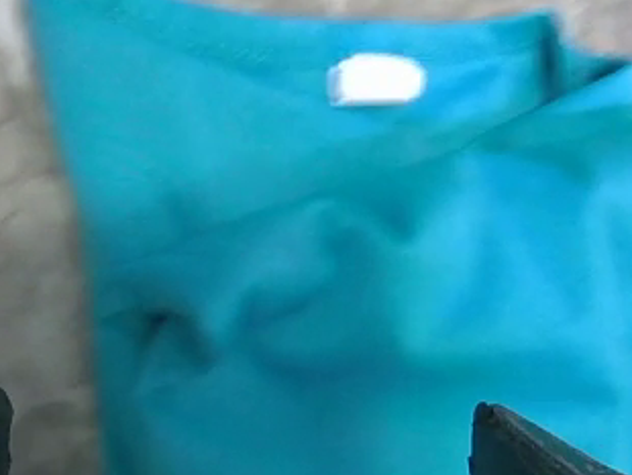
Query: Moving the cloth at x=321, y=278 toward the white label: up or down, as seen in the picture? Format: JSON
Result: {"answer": "up"}
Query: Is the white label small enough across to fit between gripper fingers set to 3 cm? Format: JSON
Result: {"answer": true}
